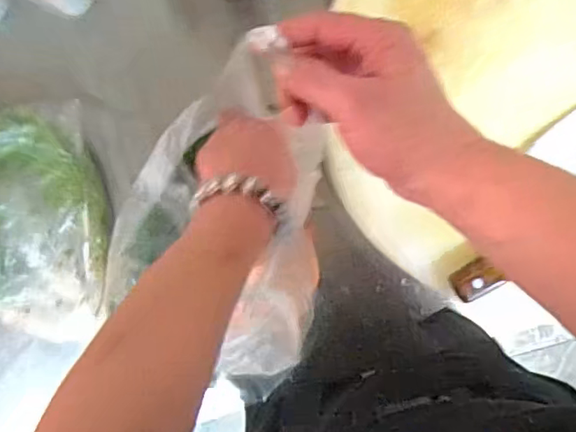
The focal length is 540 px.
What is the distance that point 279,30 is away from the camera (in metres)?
0.34

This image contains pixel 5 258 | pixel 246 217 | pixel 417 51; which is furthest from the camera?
pixel 5 258

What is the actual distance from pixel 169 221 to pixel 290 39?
24.3cm

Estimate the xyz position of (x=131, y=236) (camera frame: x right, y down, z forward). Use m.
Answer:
(-0.150, 0.020, 0.508)

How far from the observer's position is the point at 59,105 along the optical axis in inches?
21.41

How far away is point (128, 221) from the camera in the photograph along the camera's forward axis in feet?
1.69

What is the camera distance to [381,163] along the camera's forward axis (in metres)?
0.32

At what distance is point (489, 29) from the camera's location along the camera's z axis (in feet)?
1.79

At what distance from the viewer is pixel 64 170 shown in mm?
534

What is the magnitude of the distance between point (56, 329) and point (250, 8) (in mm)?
414

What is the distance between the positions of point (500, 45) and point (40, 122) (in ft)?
1.51

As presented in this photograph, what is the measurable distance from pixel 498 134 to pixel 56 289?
0.48 m

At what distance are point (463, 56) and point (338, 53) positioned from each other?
255mm

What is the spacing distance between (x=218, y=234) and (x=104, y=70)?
0.30 metres

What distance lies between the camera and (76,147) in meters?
0.54

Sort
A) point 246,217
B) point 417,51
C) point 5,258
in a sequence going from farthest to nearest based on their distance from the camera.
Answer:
point 5,258 > point 246,217 > point 417,51

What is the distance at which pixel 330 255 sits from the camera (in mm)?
602

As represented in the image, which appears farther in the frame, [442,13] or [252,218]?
[442,13]

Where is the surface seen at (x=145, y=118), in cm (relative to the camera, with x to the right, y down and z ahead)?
(-15.9, -10.9, 59.4)

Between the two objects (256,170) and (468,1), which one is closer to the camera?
(256,170)

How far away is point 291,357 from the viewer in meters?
0.45

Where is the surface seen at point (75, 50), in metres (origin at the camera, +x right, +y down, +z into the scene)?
(-0.227, -0.176, 0.560)

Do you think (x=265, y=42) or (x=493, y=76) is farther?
(x=493, y=76)
